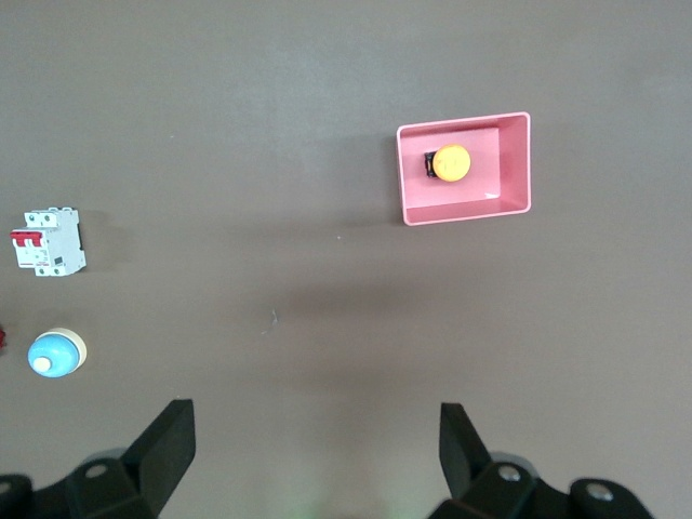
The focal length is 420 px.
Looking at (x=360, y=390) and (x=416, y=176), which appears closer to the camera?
(x=416, y=176)

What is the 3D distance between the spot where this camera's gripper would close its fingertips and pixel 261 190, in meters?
0.401

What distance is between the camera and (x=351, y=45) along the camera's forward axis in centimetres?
48.6

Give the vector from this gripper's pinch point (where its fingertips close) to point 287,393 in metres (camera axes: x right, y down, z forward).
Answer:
(-0.077, 0.127, 0.428)

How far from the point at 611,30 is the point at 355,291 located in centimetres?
44.0

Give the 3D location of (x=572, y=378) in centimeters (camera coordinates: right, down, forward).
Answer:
(32.4, 17.1, 60.1)

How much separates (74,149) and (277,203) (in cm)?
25.3

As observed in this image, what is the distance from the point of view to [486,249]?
550 mm

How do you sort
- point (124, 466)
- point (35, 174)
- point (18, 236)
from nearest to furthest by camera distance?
point (124, 466)
point (18, 236)
point (35, 174)

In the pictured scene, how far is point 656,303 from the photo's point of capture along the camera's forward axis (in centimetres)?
57.6

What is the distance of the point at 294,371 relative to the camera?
0.584 metres

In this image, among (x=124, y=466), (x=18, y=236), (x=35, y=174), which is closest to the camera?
(x=124, y=466)

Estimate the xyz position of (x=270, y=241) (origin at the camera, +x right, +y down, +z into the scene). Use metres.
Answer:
(-0.100, -0.025, 0.539)

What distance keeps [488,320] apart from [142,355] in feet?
1.568

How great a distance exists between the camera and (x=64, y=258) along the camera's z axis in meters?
0.497

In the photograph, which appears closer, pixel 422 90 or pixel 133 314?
pixel 422 90

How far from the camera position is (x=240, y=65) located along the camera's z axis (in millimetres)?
487

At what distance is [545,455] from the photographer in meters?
0.632

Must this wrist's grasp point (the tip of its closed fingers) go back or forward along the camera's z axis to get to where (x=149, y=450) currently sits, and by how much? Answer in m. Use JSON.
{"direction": "back", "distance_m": 0.047}

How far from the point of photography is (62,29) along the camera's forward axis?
0.471m

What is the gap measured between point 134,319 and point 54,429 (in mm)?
216

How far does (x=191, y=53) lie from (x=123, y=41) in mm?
78

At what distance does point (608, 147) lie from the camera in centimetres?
52.3

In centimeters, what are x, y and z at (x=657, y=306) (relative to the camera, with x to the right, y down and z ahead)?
(43.1, 6.3, 57.7)

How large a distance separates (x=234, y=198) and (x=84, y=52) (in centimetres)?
23.3

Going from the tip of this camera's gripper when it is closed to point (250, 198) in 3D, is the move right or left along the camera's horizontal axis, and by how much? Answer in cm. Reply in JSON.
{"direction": "left", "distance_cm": 11.3}

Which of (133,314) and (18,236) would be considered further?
(133,314)
